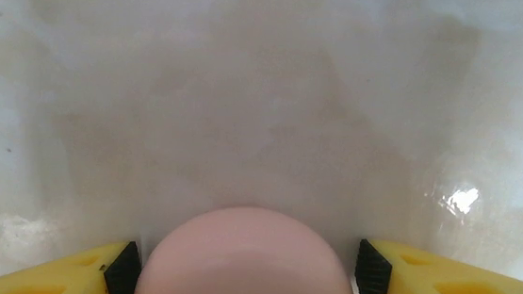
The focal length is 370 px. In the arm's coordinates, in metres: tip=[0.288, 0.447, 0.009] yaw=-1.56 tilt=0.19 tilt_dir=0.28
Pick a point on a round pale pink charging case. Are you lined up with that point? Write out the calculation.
Round pale pink charging case: at (243, 273)
Going straight down, the gripper lands at: (249, 259)
Error right in the image ≈ -0.001 m
Error up in the image ≈ 0.008 m, after correcting for the viewing angle (in raw pixels, the point is below the landing spot)
Image right, in the arm's axes = (cos(yaw), sin(yaw)) = (cos(-1.56), sin(-1.56)) = (0.011, -1.000)
Image up, in the arm's axes = (-sin(yaw), cos(yaw)) = (1.000, 0.011)
Move = error right × image right + error up × image up = -0.001 × (0.011, -1.000) + 0.008 × (1.000, 0.011) = (0.008, 0.001) m
Target = tip + move = (0.288, 0.447) + (0.008, 0.001) = (0.296, 0.448) m
Distance to move = √(0.008² + 0.001²) = 0.008 m
Lined up (within 0.02 m)? 0.008 < 0.02, so yes
